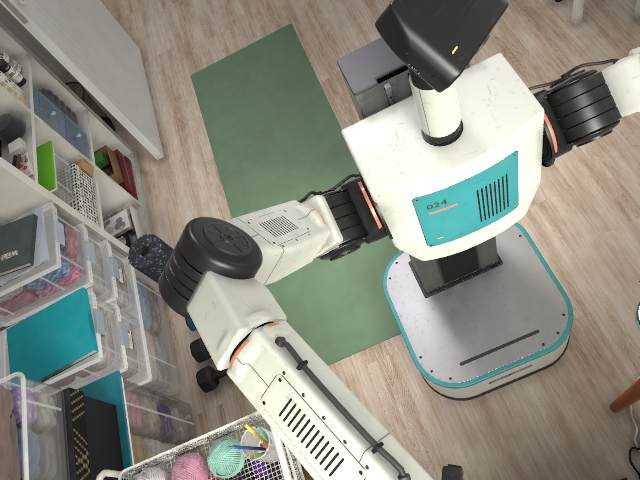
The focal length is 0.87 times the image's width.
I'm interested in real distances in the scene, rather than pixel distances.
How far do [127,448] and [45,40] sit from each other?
1.53 meters

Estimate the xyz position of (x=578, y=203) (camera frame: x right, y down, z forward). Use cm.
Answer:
(94.0, -13.3, 203.4)

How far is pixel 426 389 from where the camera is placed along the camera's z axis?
1.91 metres

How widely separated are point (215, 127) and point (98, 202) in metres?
0.76

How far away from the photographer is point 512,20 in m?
2.50

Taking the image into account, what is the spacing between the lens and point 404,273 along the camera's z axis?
1.84 metres

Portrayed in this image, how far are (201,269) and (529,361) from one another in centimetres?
126.1

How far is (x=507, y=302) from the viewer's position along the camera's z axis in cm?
169.8

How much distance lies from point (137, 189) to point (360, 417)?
2385mm

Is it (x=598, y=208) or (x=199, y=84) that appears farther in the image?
(x=199, y=84)

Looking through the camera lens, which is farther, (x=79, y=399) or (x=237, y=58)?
(x=237, y=58)

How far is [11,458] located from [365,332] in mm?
1189

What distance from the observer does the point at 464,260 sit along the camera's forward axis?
166.6cm

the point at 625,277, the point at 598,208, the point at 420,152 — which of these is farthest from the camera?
the point at 598,208

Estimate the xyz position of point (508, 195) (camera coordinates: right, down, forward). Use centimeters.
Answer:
(34.5, -8.1, 102.5)

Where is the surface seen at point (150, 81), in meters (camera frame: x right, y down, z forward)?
(-0.942, -0.881, 3.110)

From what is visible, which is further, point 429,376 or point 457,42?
point 429,376

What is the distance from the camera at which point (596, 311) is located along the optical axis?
185.3cm

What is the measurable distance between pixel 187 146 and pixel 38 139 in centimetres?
76.3

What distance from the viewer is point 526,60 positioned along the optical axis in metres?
2.38

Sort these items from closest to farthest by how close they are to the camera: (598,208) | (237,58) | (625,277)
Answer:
(625,277), (598,208), (237,58)

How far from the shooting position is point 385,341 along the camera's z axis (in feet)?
6.67

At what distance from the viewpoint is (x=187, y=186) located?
2675mm
